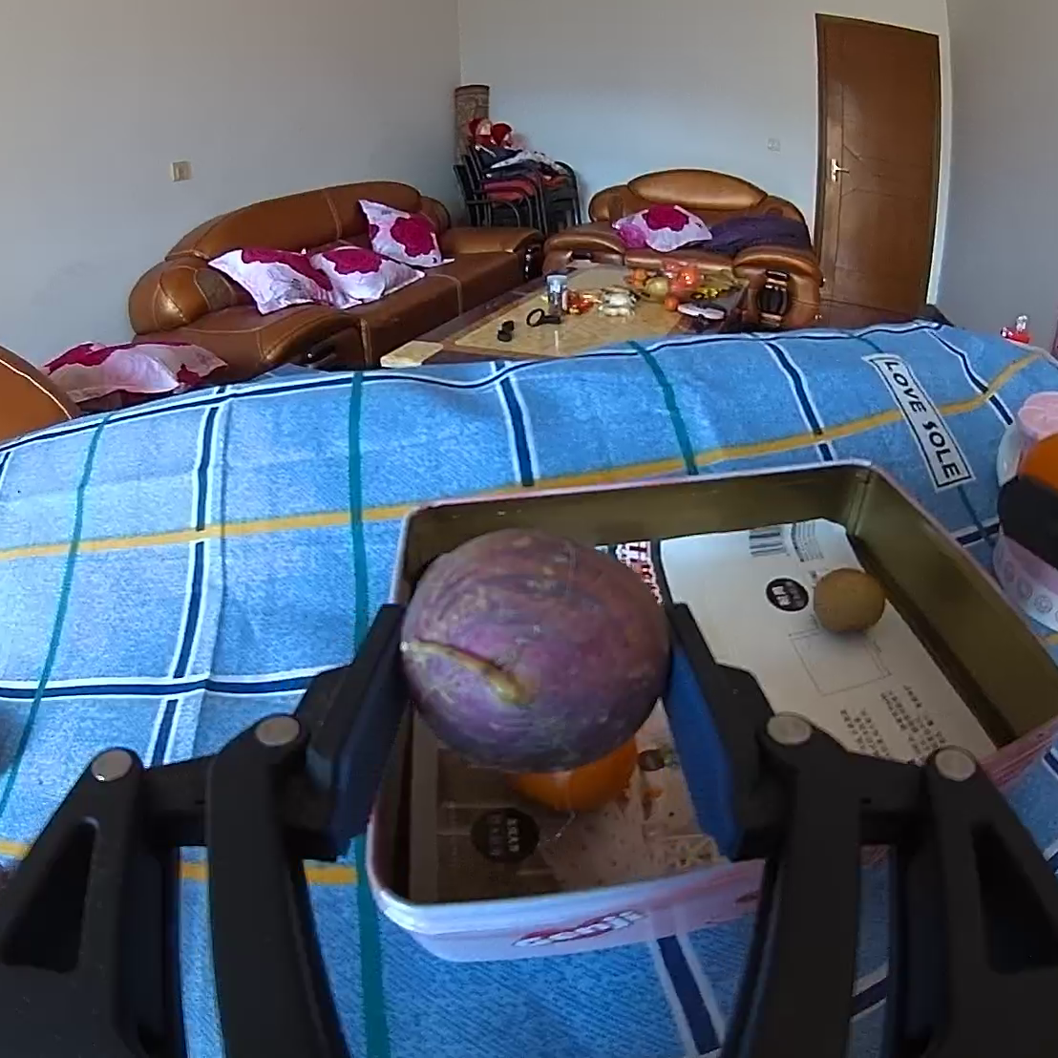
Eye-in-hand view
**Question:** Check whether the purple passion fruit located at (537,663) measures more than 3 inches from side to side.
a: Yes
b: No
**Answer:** b: No

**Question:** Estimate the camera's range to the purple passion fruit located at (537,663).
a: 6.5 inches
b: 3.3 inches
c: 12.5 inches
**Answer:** b: 3.3 inches

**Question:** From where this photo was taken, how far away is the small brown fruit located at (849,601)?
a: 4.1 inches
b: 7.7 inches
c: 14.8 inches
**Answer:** b: 7.7 inches

